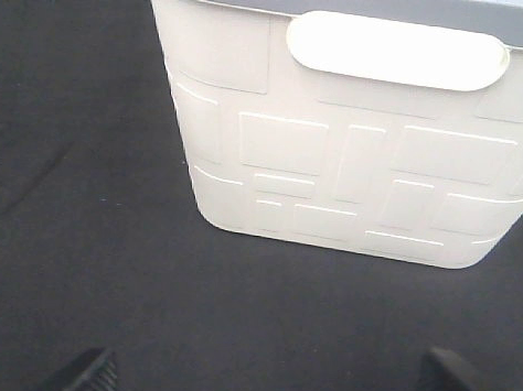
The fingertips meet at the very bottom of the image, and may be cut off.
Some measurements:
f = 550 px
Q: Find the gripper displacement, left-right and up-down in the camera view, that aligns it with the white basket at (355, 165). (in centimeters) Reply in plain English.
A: Move the gripper 5.3 centimeters to the right and 0.5 centimeters up.
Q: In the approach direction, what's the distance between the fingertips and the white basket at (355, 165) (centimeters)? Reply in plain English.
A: 19.7 centimeters.
